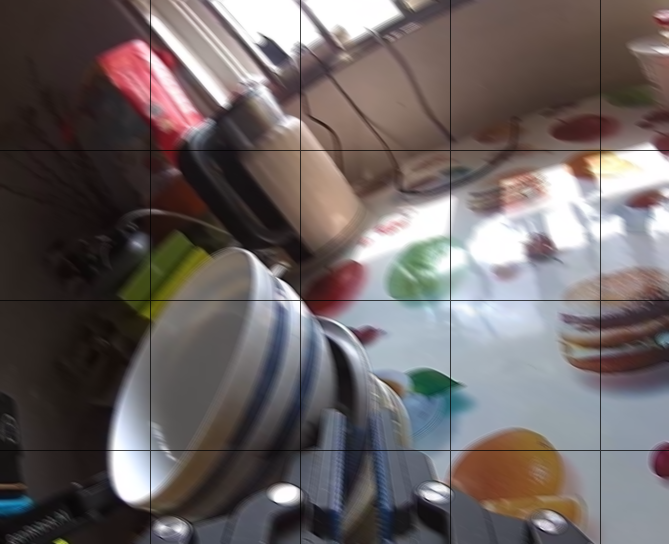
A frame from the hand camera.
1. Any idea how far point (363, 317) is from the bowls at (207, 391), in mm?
202 millimetres.
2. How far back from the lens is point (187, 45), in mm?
688 millimetres.
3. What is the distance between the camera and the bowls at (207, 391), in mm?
157 millimetres.
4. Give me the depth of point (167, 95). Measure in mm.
611 millimetres.
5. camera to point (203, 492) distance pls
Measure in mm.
89 millimetres.
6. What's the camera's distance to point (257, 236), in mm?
403 millimetres.
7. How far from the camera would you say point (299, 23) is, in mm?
563 millimetres.
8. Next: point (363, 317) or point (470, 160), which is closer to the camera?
Point (363, 317).
